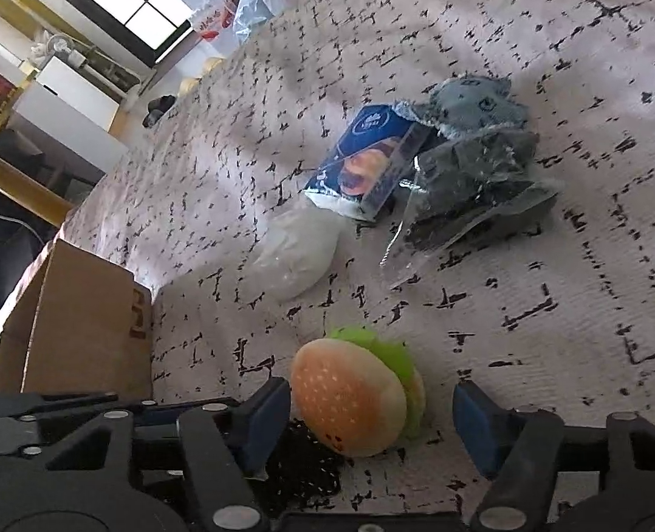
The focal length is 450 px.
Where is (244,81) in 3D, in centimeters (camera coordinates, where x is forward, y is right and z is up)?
(48.2, -9.7, 20.9)

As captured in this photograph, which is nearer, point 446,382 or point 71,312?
point 446,382

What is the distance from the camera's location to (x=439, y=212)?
0.590ft

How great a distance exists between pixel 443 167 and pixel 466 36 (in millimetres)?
157

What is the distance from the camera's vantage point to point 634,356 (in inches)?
5.06

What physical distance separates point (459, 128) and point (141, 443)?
0.646 ft

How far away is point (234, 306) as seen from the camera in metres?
0.276

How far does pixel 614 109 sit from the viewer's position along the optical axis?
17.8 cm

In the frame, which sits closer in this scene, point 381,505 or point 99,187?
point 381,505

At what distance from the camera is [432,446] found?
166 millimetres

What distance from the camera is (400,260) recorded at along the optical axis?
0.215 metres

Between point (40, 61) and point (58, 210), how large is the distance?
2147 millimetres

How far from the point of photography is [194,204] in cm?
41.6

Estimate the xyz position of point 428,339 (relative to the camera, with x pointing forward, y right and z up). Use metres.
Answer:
(0.182, 0.041, -0.030)

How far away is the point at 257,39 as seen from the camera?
0.522m

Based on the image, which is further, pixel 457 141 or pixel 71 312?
pixel 71 312

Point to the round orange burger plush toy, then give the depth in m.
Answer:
(355, 395), 0.137 m

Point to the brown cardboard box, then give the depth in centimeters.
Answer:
(79, 328), 27.7 centimeters

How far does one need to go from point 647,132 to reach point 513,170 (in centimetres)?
7.0
